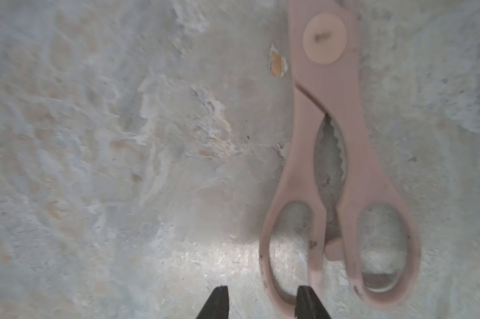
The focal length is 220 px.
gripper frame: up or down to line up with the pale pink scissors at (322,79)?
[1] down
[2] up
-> 2
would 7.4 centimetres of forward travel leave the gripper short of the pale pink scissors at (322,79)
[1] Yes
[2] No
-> 2
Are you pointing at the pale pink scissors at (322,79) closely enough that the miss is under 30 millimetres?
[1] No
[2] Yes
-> 1
